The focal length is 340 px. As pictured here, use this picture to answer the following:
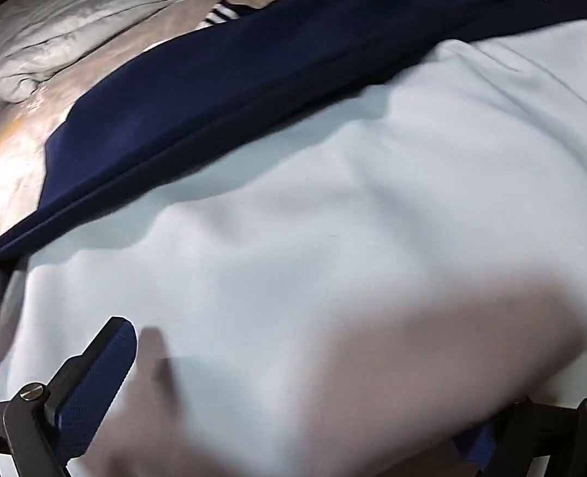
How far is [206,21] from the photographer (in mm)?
301

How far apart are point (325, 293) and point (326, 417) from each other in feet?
0.126

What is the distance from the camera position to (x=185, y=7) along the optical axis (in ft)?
1.518

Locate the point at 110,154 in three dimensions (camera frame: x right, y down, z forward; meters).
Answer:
(-0.118, -0.054, 0.190)

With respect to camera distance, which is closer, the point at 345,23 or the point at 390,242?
the point at 390,242

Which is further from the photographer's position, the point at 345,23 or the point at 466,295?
the point at 345,23

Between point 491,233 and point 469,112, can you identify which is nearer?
point 491,233

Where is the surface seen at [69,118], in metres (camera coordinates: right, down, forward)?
(-0.181, -0.097, 0.216)

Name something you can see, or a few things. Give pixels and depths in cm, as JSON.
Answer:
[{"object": "crumpled grey duvet", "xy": [118, 3], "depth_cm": 48.9}, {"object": "large white garment", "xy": [325, 243], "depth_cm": 11.3}]

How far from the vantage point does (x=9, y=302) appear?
12.6 centimetres

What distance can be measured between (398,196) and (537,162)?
0.197 ft

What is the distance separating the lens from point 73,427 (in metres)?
0.060

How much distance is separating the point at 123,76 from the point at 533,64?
0.296 meters

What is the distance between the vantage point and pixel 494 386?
0.247ft

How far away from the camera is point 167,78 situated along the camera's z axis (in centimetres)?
21.9

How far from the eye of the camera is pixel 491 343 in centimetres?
8.1

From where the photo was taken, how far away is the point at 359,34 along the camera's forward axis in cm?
21.2

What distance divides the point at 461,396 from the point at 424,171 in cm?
8.0
